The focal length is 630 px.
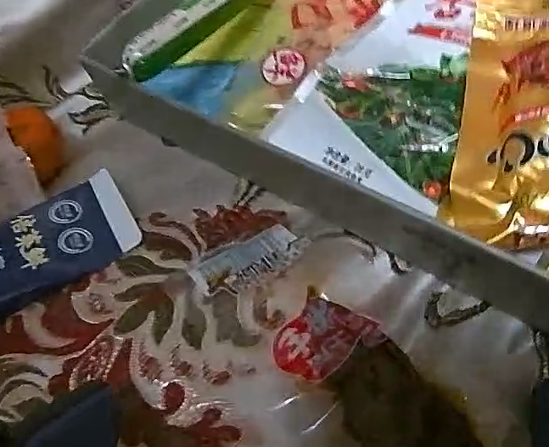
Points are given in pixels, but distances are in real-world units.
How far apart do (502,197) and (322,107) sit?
6.8 cm

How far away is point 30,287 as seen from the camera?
19.5 centimetres

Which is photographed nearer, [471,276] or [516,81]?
[471,276]

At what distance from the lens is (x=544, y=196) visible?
0.519 ft

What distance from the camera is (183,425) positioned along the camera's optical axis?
0.156m

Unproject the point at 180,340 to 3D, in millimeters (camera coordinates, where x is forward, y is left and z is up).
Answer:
(175, 27, -32)

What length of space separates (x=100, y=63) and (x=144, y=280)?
0.362ft

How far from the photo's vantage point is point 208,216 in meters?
0.215

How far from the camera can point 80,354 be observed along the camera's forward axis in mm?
179

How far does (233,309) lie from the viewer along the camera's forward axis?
0.180 m

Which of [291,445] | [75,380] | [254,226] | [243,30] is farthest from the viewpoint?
[243,30]

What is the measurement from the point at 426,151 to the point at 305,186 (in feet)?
0.127

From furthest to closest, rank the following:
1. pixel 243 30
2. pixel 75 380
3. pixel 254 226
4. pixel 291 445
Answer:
1. pixel 243 30
2. pixel 254 226
3. pixel 75 380
4. pixel 291 445

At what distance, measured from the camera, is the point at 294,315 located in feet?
0.576

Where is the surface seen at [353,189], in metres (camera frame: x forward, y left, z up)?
(0.171, -0.021, 0.009)

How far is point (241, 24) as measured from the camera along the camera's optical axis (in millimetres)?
283

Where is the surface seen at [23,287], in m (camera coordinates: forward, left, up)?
(0.195, 0.082, -0.020)

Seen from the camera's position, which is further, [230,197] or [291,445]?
[230,197]

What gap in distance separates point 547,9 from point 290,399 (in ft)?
0.501

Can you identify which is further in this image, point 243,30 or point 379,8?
point 243,30

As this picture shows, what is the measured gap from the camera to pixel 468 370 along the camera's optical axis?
0.155 metres

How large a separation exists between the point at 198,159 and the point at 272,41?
53 millimetres

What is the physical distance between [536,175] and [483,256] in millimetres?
31
